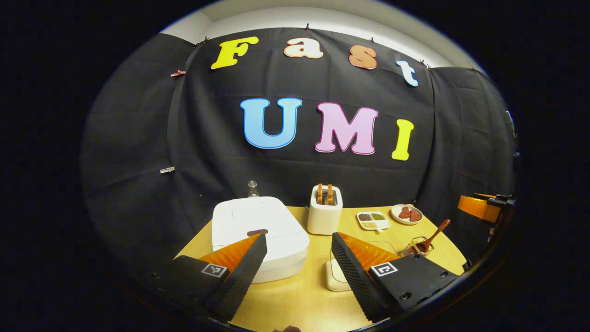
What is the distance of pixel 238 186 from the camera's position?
31.39 inches

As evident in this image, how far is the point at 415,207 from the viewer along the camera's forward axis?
0.679 m

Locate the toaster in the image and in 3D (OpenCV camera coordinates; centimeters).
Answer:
(324, 214), at (10.3, 19.0, 50.9)

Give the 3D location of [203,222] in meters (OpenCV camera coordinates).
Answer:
(-0.638, 0.415, 0.803)

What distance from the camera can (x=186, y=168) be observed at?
2.380 feet

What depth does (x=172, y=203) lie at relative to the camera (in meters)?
0.661

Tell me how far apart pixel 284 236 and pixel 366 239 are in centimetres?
40.7

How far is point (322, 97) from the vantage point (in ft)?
2.291

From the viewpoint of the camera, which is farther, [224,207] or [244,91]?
[244,91]

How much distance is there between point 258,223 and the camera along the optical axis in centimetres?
35.1

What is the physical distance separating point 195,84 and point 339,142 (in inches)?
38.39

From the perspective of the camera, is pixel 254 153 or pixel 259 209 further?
pixel 254 153

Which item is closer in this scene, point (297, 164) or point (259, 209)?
point (259, 209)

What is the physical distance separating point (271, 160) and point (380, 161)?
626mm

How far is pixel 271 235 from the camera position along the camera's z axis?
0.303 metres

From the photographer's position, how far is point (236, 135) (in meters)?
0.757

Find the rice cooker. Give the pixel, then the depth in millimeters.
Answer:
(258, 213), 401 millimeters

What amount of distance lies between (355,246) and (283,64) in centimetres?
93.0

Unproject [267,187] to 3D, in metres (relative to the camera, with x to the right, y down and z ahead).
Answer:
(-0.161, 0.119, 0.814)

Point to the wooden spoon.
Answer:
(442, 226)
